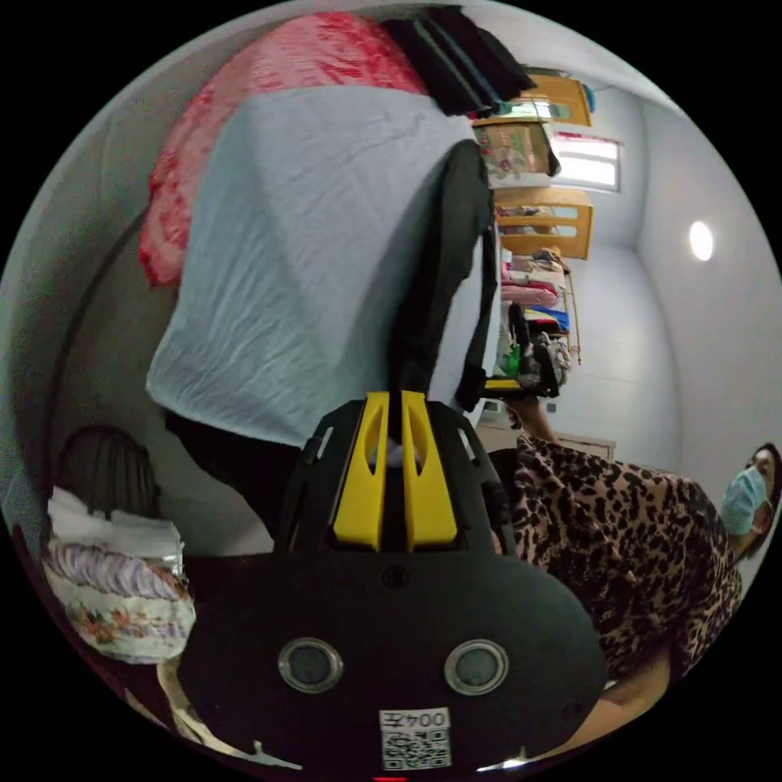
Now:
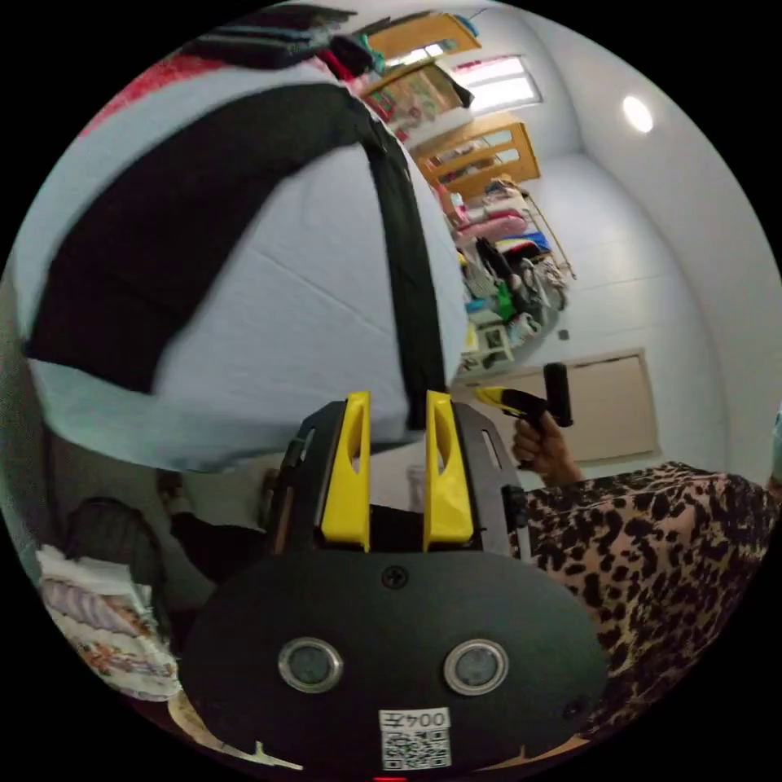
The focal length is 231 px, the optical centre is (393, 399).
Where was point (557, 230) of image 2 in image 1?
[580, 314]
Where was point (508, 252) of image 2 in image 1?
[532, 322]
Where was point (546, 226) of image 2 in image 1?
[573, 307]
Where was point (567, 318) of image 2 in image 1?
[559, 395]
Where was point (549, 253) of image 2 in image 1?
[566, 334]
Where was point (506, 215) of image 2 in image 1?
[543, 287]
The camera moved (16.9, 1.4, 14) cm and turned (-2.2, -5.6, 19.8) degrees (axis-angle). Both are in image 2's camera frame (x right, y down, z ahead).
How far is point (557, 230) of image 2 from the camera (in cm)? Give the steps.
In image 1: (580, 314)
Lens distortion: too large to triangulate
Depth by eye ≈ 165.4 cm
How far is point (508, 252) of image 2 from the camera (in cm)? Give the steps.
In image 1: (532, 322)
Lens distortion: too large to triangulate
Depth by eye ≈ 148.1 cm
